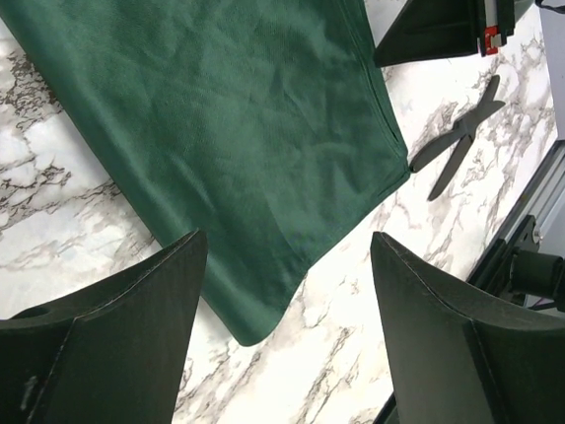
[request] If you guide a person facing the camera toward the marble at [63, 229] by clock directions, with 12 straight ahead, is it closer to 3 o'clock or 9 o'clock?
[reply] 3 o'clock
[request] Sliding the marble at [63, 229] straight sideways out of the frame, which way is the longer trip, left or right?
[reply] Right
